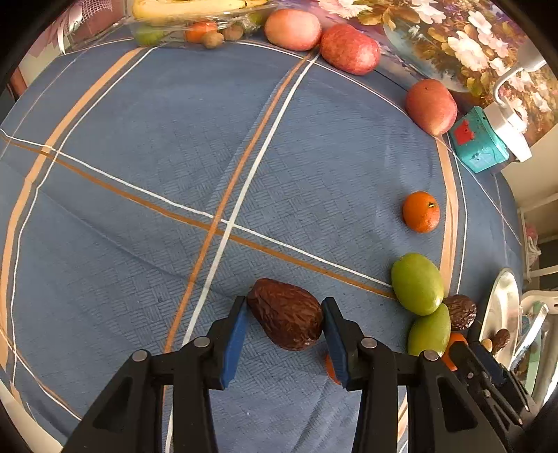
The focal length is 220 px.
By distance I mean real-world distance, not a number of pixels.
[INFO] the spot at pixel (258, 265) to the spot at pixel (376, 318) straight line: 9.8 cm
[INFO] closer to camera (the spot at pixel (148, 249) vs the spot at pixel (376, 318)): The spot at pixel (148, 249)
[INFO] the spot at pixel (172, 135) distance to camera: 13.6 cm
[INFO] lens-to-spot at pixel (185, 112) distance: 14.2 cm
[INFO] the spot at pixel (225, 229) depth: 13.4 cm
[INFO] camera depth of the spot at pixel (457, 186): 20.2 cm
